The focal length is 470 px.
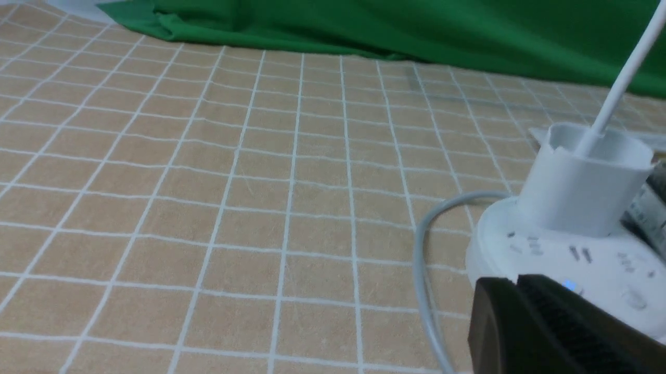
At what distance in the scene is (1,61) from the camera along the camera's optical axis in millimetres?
528

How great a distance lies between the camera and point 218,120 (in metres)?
0.471

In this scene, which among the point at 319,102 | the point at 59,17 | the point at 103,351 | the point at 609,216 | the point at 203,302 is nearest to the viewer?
the point at 103,351

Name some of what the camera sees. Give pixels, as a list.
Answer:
- blue light (571,284)

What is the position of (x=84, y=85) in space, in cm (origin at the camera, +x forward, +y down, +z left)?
(50.0, -11.3, 26.5)

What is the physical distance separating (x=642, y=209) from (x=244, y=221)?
0.325 metres

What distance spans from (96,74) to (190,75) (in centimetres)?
10.0

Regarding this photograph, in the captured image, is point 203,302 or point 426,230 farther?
point 426,230

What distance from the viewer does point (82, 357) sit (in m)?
0.251

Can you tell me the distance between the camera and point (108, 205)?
0.351 meters

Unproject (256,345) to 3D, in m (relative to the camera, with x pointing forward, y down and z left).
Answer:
(0.269, 0.087, 0.045)

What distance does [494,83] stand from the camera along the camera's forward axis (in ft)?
2.068

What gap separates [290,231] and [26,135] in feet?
0.851

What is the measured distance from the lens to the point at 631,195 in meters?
0.314

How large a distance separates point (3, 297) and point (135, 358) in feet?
0.308

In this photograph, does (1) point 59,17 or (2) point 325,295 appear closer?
(2) point 325,295

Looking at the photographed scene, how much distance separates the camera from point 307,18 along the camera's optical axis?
24.93 inches

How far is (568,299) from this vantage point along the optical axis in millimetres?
105
